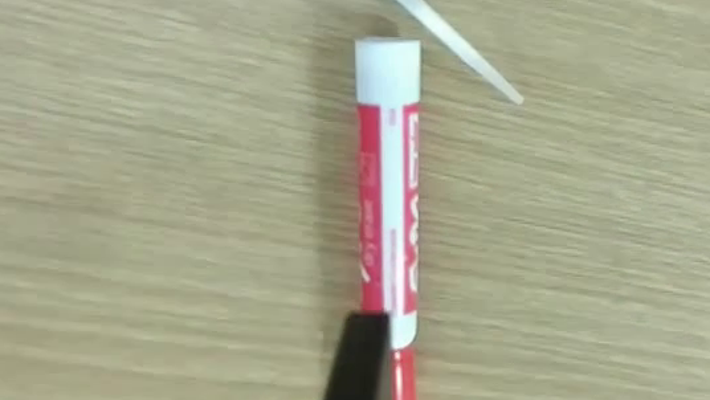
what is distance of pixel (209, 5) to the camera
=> 284 millimetres
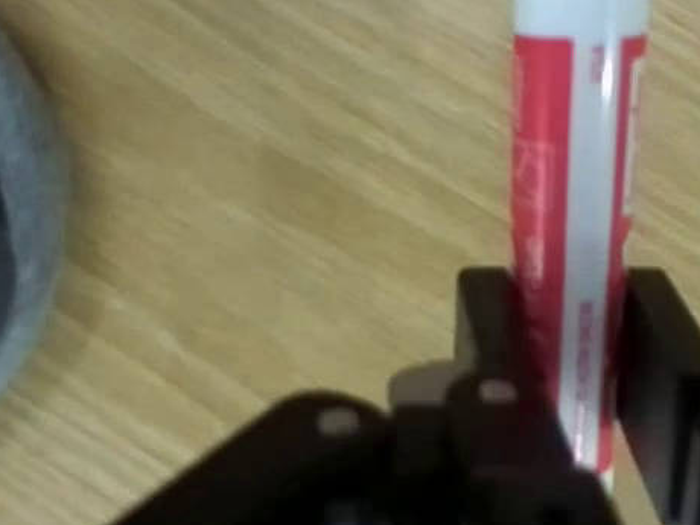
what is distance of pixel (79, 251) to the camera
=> 235 millimetres
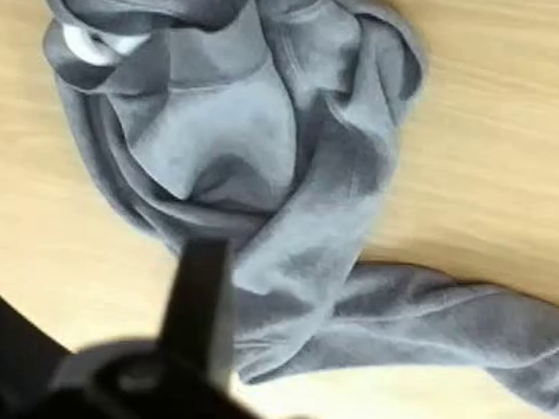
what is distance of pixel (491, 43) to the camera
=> 775 millimetres
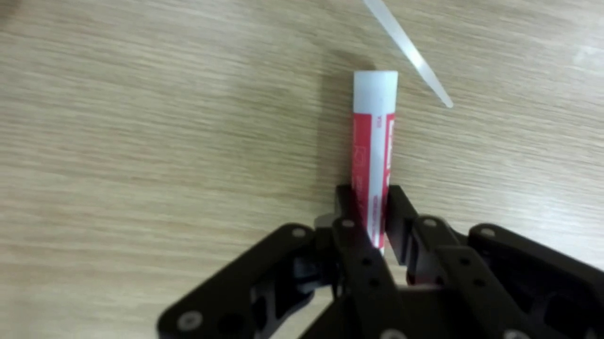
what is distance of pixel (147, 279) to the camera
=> 174 millimetres
